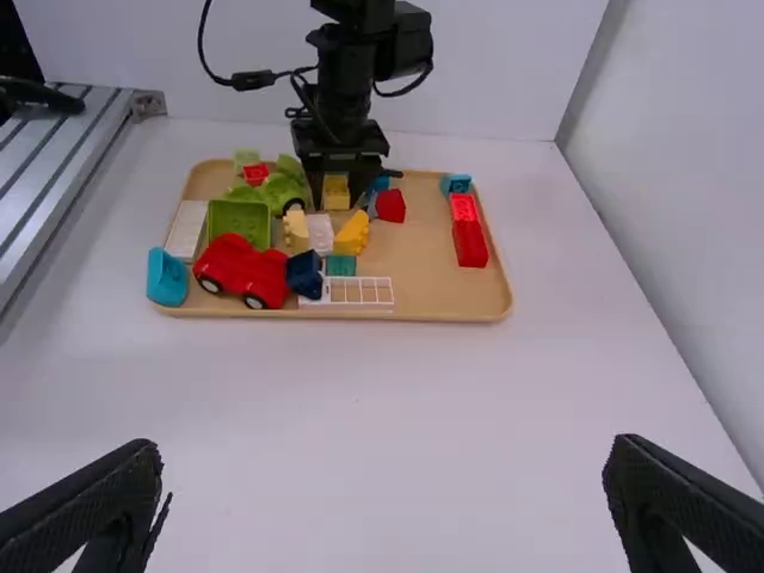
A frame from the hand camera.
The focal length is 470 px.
### To tow the red car @ (245, 272) toward the nearer side edge of the picture, do you pull it right?
No

### To grab the red car @ (245, 272), should the gripper head left or right in the camera's view?
Left

